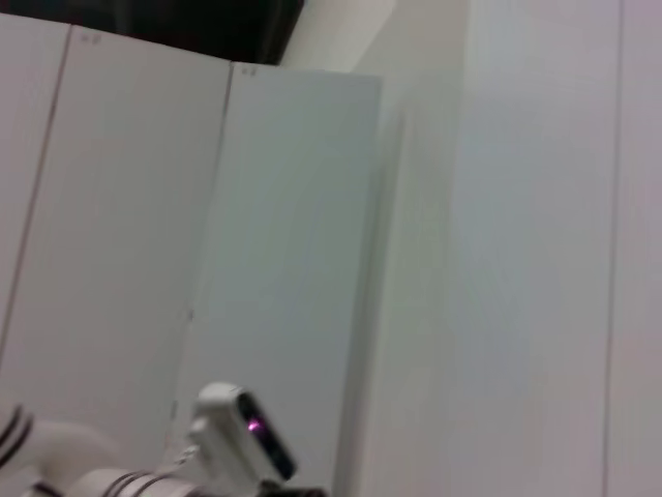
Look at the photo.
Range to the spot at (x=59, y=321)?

4.8 ft

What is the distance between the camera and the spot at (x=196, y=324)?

4.9 ft

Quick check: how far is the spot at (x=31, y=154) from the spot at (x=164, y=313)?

1.6 ft

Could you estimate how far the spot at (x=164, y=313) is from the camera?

4.9 ft

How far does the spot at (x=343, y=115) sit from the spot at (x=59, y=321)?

2.7 ft

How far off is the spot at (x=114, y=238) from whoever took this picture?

4.9 ft

